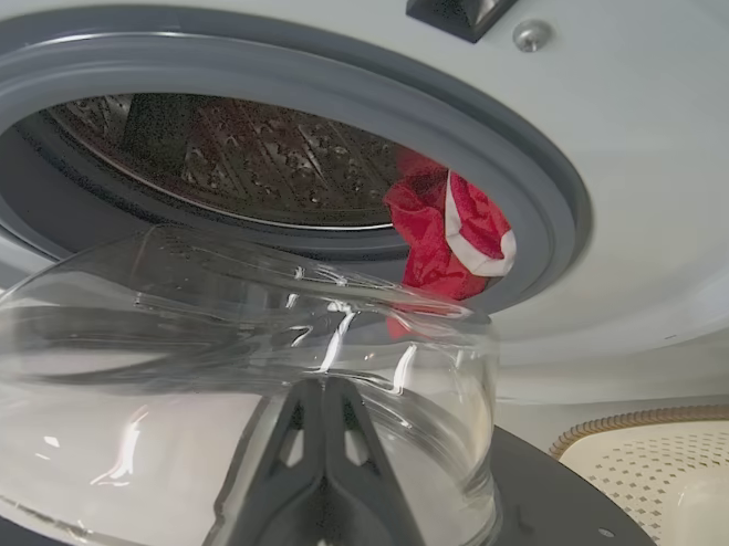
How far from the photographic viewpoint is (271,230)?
44.4 centimetres

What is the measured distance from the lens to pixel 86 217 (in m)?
0.341

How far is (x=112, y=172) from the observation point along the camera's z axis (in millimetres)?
376

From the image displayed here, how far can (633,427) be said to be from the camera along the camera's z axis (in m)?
0.437

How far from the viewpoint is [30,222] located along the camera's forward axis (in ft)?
0.954

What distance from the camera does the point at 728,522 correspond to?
464 millimetres
